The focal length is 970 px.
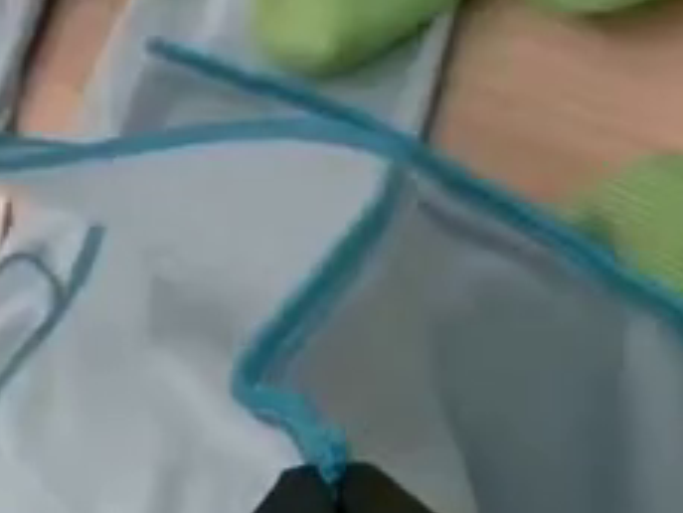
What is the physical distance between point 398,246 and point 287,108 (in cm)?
8.6

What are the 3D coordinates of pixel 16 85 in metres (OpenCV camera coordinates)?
(-0.172, -0.090, 0.501)

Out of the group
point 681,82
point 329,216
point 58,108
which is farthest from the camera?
point 58,108

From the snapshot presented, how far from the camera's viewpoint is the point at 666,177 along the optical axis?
22.8cm

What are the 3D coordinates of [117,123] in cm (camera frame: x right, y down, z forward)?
(-9.5, -5.5, 40.2)

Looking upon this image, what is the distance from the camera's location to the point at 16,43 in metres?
0.487

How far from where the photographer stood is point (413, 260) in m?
0.269

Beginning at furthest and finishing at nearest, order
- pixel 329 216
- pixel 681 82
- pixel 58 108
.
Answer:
1. pixel 58 108
2. pixel 329 216
3. pixel 681 82

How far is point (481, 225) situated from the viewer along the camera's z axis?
26.1 centimetres

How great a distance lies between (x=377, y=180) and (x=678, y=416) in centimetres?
11.5

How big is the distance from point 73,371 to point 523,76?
0.226m

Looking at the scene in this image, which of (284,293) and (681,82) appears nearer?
(681,82)

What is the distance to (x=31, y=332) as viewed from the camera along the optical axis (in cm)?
43.2

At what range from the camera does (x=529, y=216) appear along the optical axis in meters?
0.250

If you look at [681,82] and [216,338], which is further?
[216,338]

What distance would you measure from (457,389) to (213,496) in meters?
0.119

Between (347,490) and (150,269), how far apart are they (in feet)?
0.943

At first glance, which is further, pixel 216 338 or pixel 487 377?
pixel 216 338

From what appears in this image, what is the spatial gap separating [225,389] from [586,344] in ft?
0.443

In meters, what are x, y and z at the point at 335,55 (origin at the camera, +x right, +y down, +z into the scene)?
(-0.003, -0.061, 0.302)

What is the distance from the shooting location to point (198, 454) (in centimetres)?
33.3

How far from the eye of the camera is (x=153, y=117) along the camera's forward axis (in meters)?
0.388

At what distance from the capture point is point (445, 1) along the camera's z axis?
0.280 m
